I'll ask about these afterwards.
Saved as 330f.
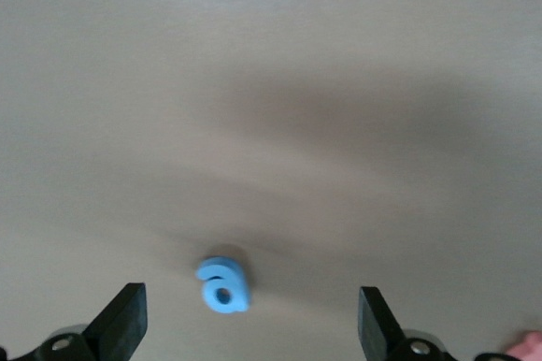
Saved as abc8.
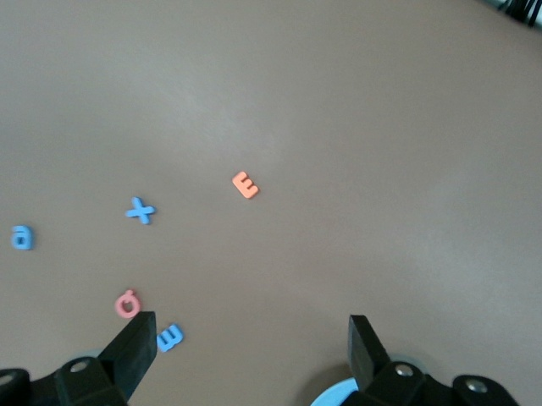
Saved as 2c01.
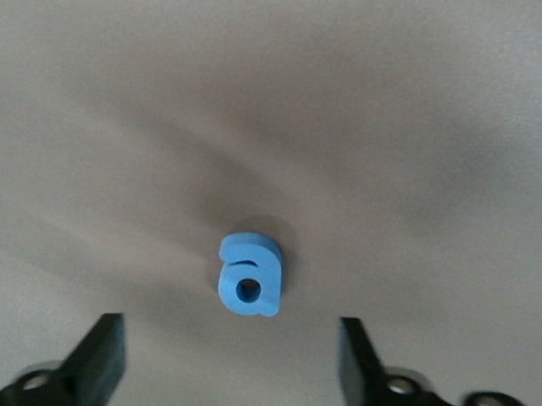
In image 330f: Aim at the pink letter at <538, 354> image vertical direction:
down
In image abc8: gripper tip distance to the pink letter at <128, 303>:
34.6 centimeters
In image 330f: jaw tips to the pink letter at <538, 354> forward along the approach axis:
2.5 centimeters
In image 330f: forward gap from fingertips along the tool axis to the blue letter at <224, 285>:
3.8 centimeters
